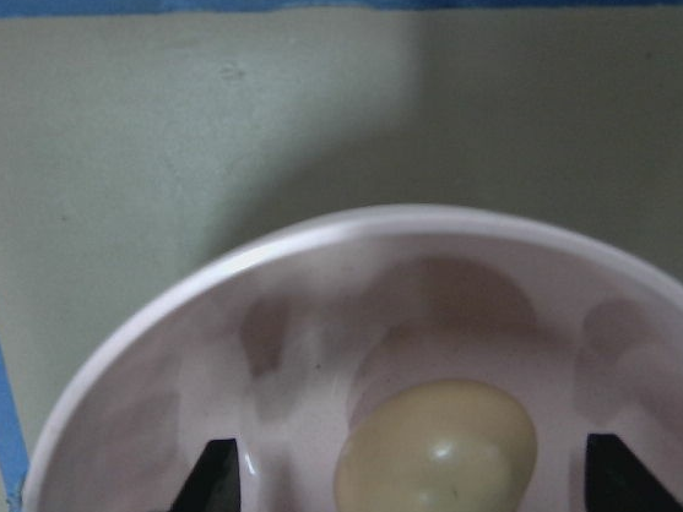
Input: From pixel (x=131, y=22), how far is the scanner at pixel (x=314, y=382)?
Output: can't see any scanner
